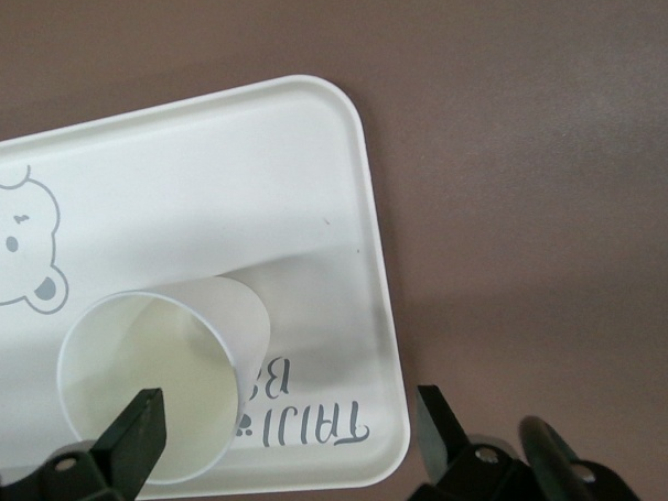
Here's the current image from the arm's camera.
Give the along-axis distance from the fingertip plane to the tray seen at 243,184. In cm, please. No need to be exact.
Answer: 8
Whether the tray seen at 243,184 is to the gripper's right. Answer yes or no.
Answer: No.
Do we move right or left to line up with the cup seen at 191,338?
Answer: left
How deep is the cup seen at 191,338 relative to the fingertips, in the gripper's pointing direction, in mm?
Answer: 79
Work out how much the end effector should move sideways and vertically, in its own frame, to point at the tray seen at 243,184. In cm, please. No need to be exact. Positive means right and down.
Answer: (-3, -8)
